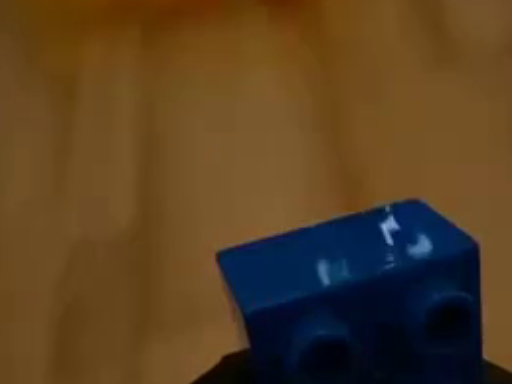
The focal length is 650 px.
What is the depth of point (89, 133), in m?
0.441
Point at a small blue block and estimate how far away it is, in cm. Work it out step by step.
Position in the image: (362, 341)
Edge pixels: (256, 374), (480, 318)
Size in pixels = √((480 − 256)² + (374 − 318)²) = 231 px
True size ≈ 3.2 cm
Distance = focal length × true size / size in pixels = 650 × 3.2 / 231 = 9.0 cm
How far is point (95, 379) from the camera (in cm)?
33.7
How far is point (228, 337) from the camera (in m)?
0.340
